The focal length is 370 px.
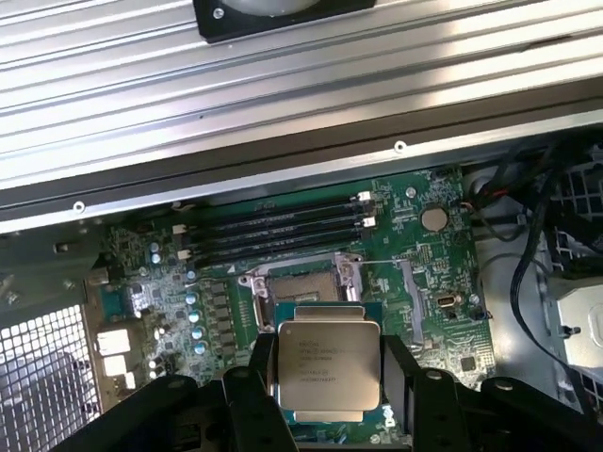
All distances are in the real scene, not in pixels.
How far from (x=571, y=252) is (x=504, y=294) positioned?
60 mm

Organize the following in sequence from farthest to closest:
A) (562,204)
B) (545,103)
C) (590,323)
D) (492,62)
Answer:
(492,62) > (562,204) > (590,323) > (545,103)

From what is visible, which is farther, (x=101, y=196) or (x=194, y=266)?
(x=194, y=266)

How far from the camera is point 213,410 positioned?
9.4cm

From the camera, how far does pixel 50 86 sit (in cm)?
33.9

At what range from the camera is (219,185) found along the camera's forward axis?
155 mm

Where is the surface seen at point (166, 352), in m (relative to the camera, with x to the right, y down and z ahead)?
(-0.113, 0.103, 0.310)

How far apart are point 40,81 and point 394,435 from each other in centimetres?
44.4

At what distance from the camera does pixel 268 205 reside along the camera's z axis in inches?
12.02

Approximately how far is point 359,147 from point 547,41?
283 mm

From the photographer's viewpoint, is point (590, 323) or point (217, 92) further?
point (217, 92)

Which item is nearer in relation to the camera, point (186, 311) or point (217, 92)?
point (186, 311)

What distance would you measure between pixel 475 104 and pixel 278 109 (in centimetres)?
21.0

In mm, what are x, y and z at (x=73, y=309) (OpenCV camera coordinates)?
(-165, 58, 267)

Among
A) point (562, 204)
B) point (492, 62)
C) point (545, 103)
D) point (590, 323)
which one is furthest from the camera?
point (492, 62)

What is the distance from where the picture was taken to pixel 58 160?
0.33m

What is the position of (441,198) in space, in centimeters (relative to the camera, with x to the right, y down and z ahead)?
(11.4, -2.6, 30.2)

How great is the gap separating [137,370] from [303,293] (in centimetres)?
15.0

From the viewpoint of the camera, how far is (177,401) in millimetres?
90

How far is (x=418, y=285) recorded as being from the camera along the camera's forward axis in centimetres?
30.3

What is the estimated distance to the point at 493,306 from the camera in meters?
0.31

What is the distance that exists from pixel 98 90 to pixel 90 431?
0.34 meters

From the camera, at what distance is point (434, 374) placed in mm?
103
